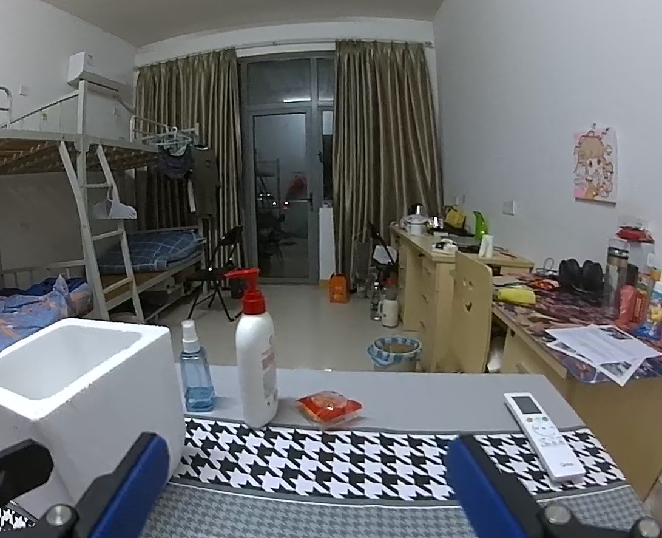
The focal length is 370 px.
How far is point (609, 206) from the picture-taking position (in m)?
1.080

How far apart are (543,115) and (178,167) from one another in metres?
2.566

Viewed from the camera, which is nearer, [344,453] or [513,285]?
[344,453]

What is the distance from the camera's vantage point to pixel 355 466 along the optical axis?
0.353m

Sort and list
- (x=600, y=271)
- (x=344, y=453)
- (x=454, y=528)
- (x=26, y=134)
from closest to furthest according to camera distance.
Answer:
(x=454, y=528) → (x=344, y=453) → (x=600, y=271) → (x=26, y=134)

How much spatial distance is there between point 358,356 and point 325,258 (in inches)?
69.78

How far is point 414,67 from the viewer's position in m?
3.401

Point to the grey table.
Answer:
[427,394]

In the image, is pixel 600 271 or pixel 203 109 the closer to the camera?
pixel 600 271

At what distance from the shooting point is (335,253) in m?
3.799

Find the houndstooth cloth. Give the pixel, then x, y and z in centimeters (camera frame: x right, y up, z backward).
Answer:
(366,455), at (4.2, -20.2, -37.0)

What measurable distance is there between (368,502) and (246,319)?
0.235m

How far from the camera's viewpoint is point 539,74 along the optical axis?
1.476m

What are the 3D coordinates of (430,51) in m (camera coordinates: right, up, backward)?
(1.072, 2.359, -3.396)

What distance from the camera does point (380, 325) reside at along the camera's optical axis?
2790 millimetres

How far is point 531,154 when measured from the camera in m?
1.693

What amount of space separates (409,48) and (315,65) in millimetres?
999

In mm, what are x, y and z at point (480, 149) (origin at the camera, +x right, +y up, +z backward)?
(1079, 900, -2455)

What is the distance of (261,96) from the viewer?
3.682m
